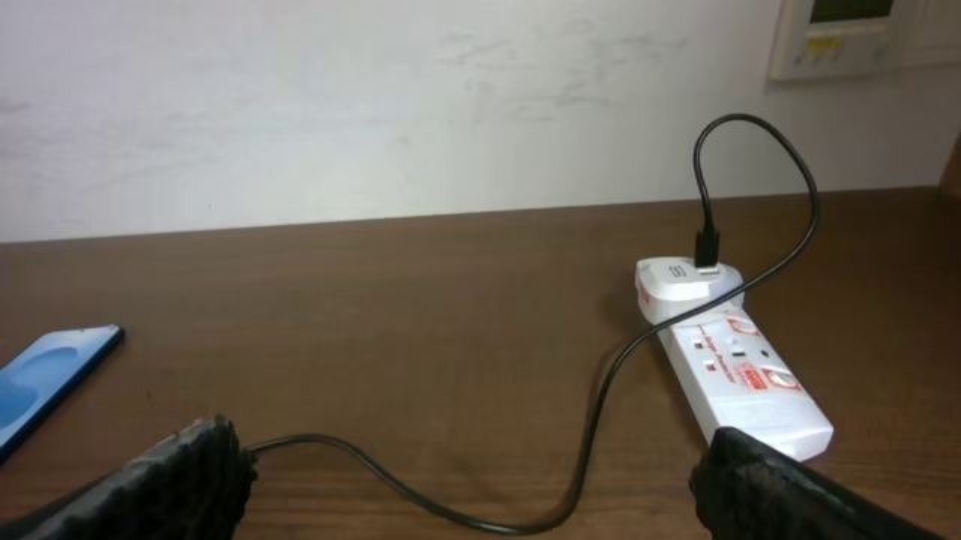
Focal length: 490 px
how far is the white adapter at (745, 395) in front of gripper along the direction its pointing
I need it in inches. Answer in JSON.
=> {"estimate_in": 6.4}
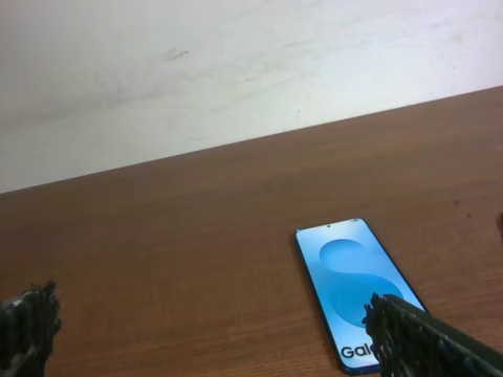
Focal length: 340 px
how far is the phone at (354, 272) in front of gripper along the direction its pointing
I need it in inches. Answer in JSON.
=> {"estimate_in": 6.5}
